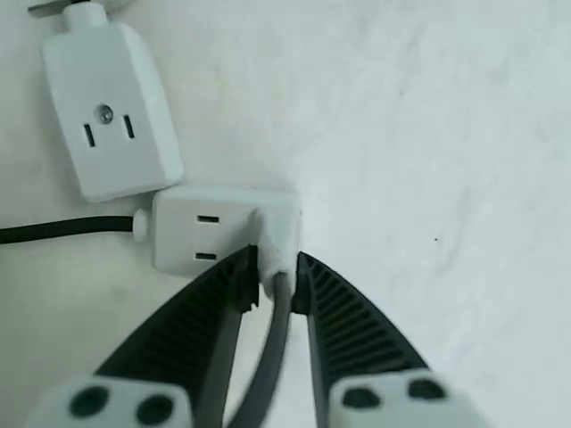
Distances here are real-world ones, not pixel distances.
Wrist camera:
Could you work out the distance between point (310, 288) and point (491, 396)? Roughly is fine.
approximately 0.09 m
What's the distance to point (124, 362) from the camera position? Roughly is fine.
approximately 0.08 m
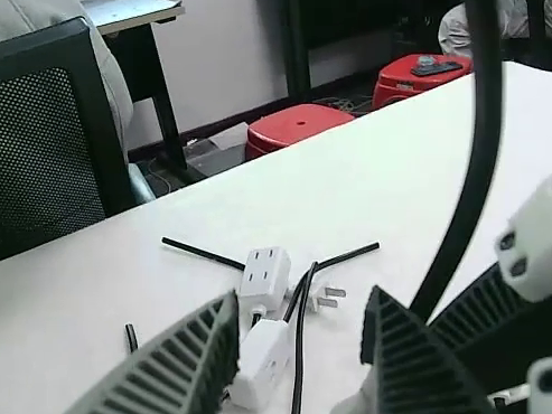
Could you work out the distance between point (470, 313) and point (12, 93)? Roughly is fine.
approximately 0.49 m
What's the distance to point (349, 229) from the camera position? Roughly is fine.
approximately 0.39 m
